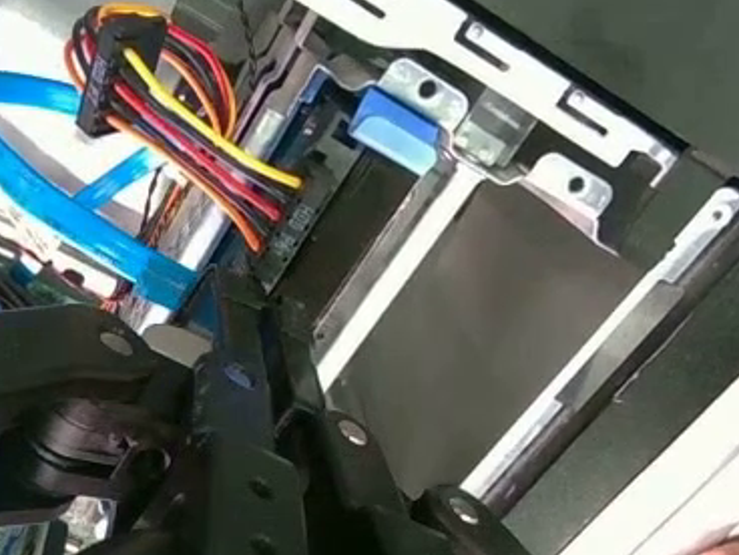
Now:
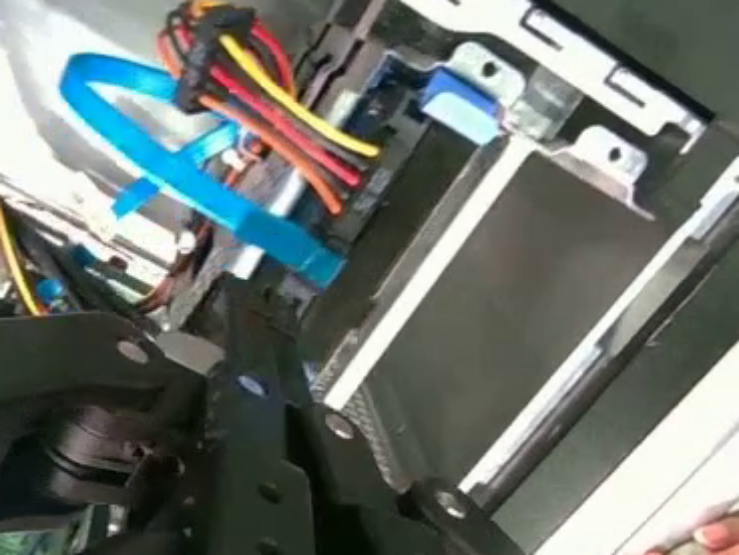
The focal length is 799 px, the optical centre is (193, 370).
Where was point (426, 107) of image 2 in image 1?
[357, 131]
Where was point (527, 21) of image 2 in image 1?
[464, 35]
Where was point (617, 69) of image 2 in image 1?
[572, 91]
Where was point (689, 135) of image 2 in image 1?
[659, 166]
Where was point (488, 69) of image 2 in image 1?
[427, 88]
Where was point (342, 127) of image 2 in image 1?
[263, 154]
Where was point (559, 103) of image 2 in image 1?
[514, 124]
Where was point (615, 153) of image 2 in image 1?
[576, 184]
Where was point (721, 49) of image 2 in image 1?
[694, 68]
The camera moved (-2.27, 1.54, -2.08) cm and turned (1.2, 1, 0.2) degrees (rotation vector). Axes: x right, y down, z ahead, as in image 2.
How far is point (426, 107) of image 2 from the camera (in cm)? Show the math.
In image 1: (357, 131)
Lens distortion: small
With the camera's turn undone = (357, 131) rotated by (-1.2, -1, -0.2) degrees = (341, 149)
Disparity in x = 341 - 426 = -85 px
Pixels from centre = 341 - 193 = 148 px
Depth = (focal length * move right - pixels from centre * move ahead) / disparity = (799 * (-2.27) - 148 * (-2.08)) / (-85) = (-1813.73 - (-307.84)) / (-85) = -1505.89 / (-85) = 17.7 cm
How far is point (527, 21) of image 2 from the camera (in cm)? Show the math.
In image 1: (464, 35)
Lens distortion: small
With the camera's turn undone = (464, 35) rotated by (-1.2, -1, -0.2) degrees = (445, 55)
Disparity in x = 445 - 527 = -82 px
Pixels from centre = 445 - 193 = 252 px
Depth = (focal length * move right - pixels from centre * move ahead) / disparity = (799 * (-2.27) - 252 * (-2.08)) / (-82) = (-1813.73 - (-524.16)) / (-82) = -1289.57 / (-82) = 15.7 cm
